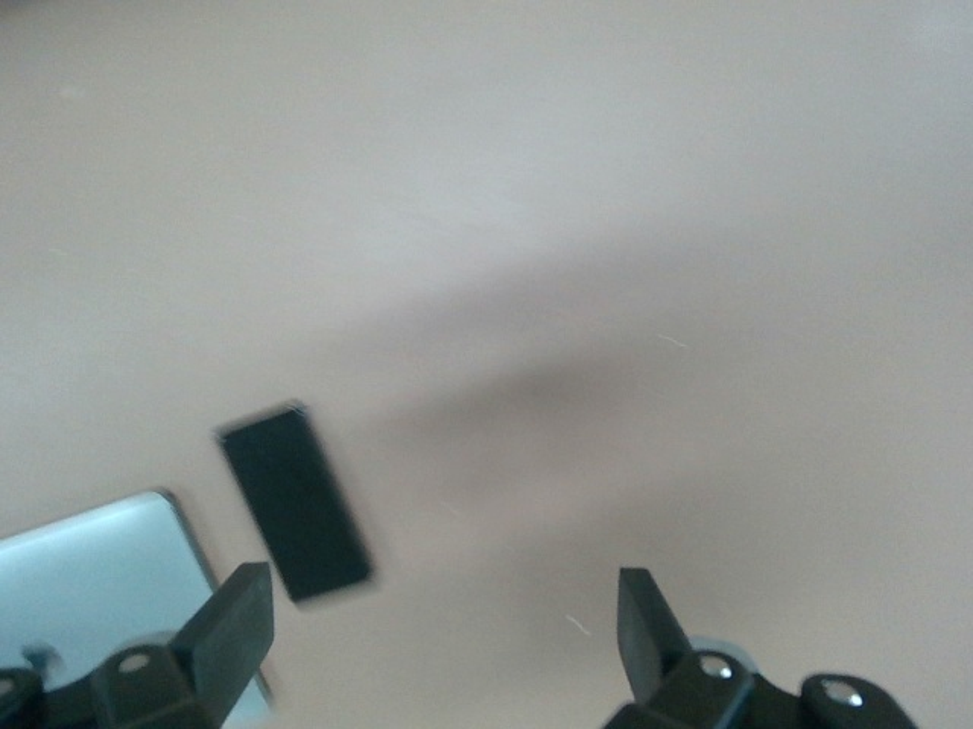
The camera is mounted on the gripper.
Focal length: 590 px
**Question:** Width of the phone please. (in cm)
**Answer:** 7.5cm

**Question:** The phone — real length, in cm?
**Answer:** It comes to about 15.8cm.

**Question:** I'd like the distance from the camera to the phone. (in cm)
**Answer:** Close to 46.4cm.

